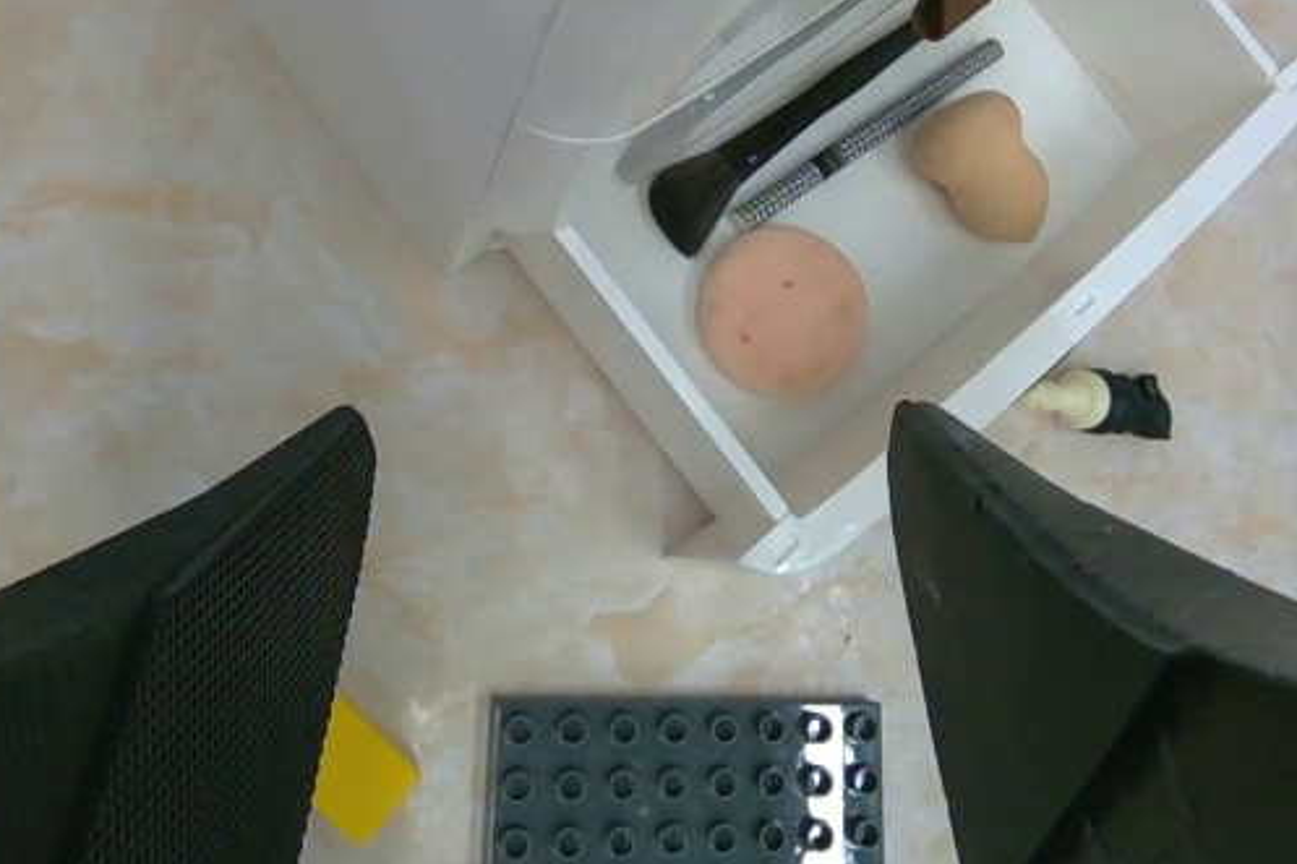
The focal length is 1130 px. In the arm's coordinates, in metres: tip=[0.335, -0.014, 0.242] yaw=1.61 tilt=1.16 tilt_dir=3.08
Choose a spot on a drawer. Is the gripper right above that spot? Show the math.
Drawer: pixel (1159, 103)
Spot straight below the gripper: (467, 537)
Offset right in the picture ≈ 0.249 m
Offset up in the picture ≈ 0.162 m
Picture right, in the arm's axes = (cos(yaw), sin(yaw)) = (cos(1.61), sin(1.61)) = (-0.039, 0.999)
Picture up, in the arm's axes = (-sin(yaw), cos(yaw)) = (-0.999, -0.039)
Move = offset right * picture right + offset up * picture up = 0.249 * (-0.039, 0.999) + 0.162 * (-0.999, -0.039) = (-0.172, 0.242) m
Target = tip + move = (0.335, -0.014) + (-0.172, 0.242) = (0.163, 0.228) m
Distance to move = sqrt((-0.172)^2 + 0.242^2) = 0.297 m
Lined up (within 0.02 m)? 0.297 >= 0.02, so no
